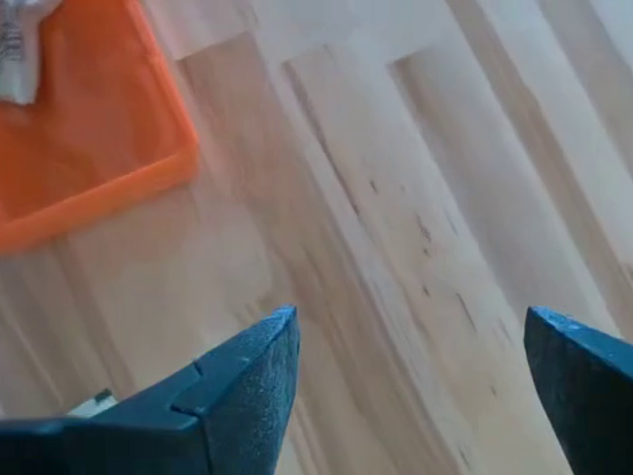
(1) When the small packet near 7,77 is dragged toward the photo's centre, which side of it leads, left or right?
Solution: right
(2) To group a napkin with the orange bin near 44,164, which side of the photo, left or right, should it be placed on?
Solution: left
